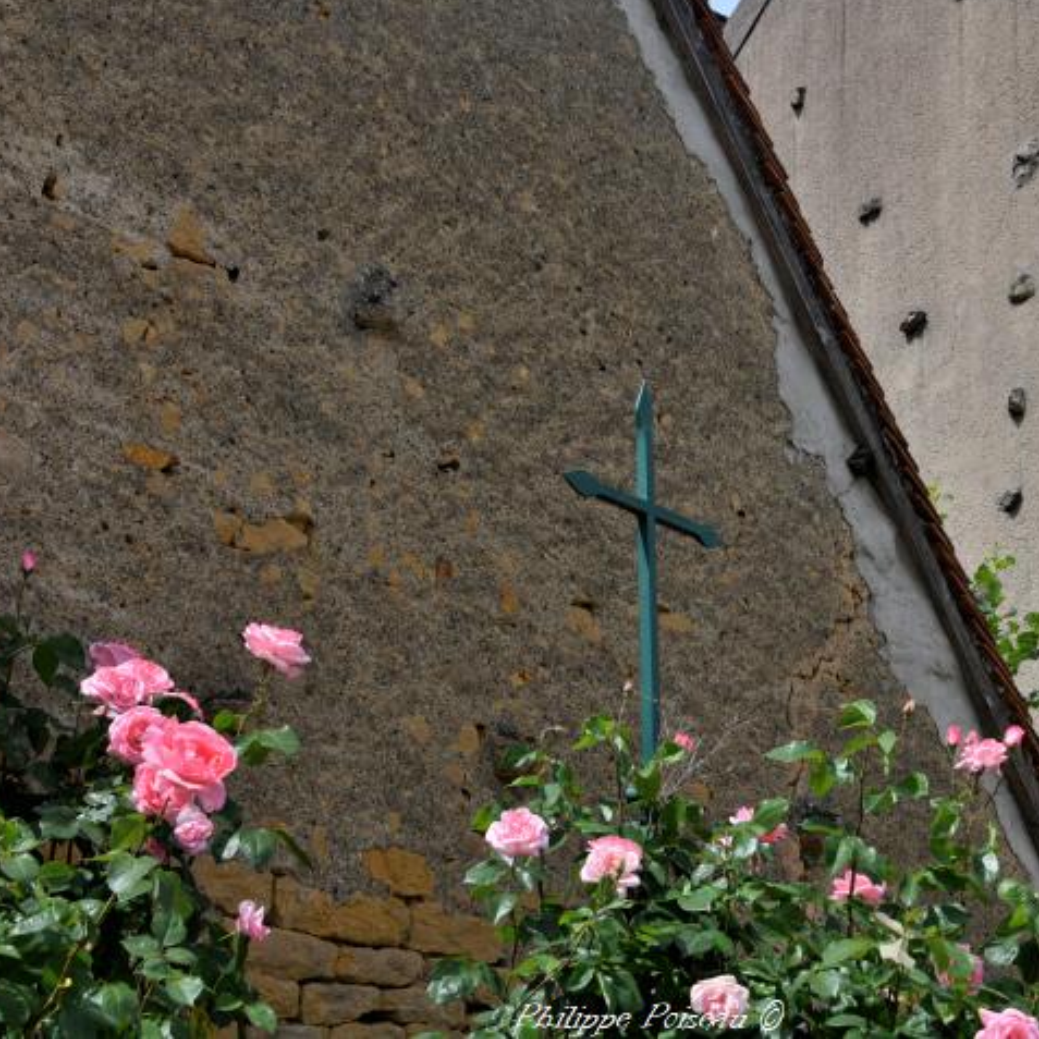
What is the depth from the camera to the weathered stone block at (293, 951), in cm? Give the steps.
Edge pixels: (251, 947), (333, 967)
True size across the line of sight ≈ 15.1 cm
Apparent size = √((333 - 251)² + (967 - 947)²) = 84 px
Focal length ≈ 2080 px
Distance from the camera = focal length × true size / apparent size = 2080 × 15.1 / 84 = 373.9 cm
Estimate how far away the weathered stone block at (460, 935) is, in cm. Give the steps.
Edge pixels: (409, 933), (502, 943)
True size across the line of sight ≈ 17.8 cm
Apparent size = √((502 - 409)² + (943 - 933)²) = 94 px
Distance from the camera = focal length × true size / apparent size = 2080 × 17.8 / 94 = 393.9 cm
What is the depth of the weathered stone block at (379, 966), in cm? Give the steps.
Edge pixels: (335, 965), (423, 969)
True size across the line of sight ≈ 16.4 cm
Apparent size = √((423 - 335)² + (969 - 965)²) = 88 px
Distance from the camera = focal length × true size / apparent size = 2080 × 16.4 / 88 = 387.6 cm
